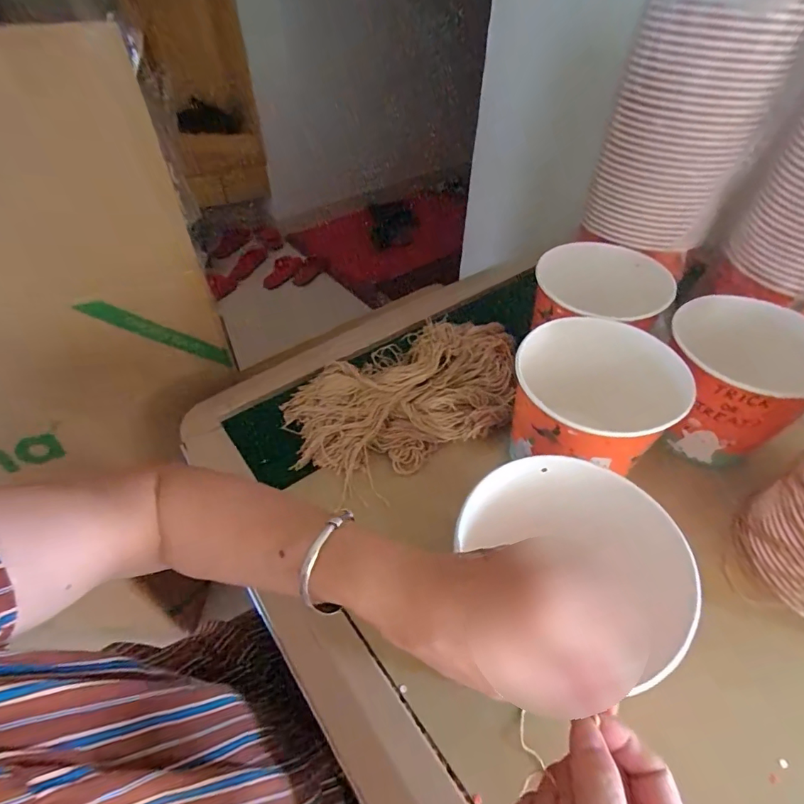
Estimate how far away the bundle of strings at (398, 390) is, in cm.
56.3
